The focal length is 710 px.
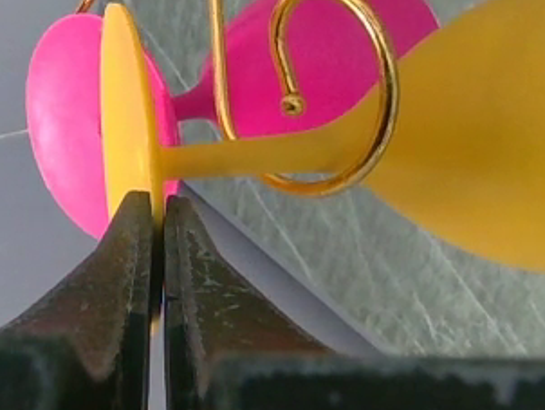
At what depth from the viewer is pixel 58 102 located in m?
0.228

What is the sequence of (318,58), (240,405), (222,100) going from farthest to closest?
1. (318,58)
2. (222,100)
3. (240,405)

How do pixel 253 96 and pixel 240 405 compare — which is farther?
pixel 253 96

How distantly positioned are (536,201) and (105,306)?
4.45 inches

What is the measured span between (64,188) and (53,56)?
47 mm

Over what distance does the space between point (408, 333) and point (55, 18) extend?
0.471 meters

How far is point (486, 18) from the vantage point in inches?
6.86

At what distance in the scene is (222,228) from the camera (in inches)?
28.46

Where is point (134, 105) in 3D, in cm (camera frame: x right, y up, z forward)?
(-3.0, 2.2, 15.1)

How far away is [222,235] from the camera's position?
0.719 m

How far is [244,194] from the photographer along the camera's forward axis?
67.9cm

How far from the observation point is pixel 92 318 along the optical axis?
8.4cm

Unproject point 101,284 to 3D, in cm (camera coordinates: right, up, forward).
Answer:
(-2.3, -1.1, 9.5)

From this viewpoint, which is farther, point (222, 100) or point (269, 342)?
point (222, 100)

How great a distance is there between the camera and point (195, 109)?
254 mm

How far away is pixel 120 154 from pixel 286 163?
0.040m

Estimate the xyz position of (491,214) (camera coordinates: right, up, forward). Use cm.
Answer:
(5.0, -0.2, 17.3)

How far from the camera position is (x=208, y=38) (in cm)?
65.6

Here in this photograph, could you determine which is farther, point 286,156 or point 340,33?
point 340,33

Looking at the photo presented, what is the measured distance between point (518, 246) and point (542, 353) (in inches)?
15.02

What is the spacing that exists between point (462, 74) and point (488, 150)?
18 mm

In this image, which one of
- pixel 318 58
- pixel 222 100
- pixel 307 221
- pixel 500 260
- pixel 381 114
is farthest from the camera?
pixel 307 221

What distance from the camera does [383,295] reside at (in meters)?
0.603
